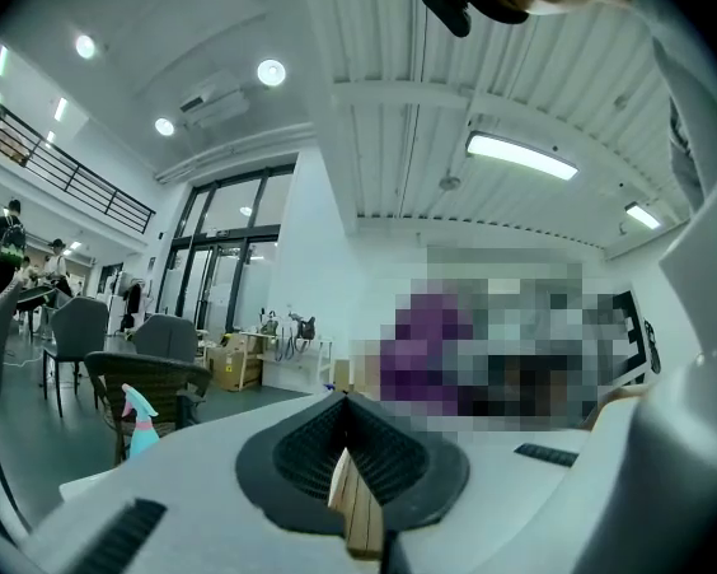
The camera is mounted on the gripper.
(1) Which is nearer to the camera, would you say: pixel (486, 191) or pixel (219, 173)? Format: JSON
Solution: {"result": "pixel (486, 191)"}
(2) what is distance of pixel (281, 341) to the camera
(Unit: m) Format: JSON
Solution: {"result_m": 1.95}
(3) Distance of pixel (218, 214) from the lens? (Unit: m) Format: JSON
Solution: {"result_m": 3.72}
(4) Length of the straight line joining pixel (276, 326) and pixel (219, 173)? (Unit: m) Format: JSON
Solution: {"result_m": 4.62}
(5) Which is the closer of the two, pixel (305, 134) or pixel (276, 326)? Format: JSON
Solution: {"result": "pixel (276, 326)"}
